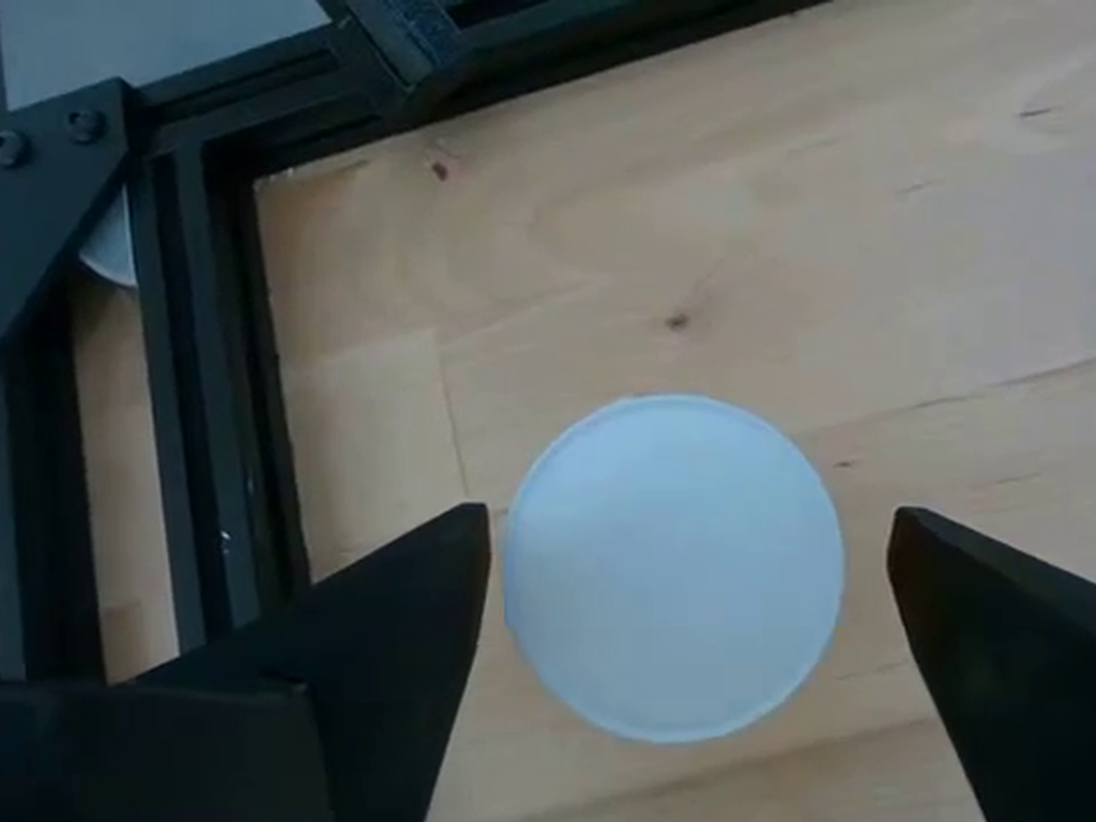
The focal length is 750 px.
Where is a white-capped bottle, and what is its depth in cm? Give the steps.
Position in the image: (671, 565)
Edges: (673, 394), (673, 742)
Apparent size = 742 − 394 = 348 px
Physical size ≈ 4.4 cm
Distance from the camera = focal length × physical size ÷ apparent size = 750 × 4.4 ÷ 348 = 9.5 cm
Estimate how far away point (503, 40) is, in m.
0.174
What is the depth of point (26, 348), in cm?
18.0
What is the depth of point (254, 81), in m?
0.179
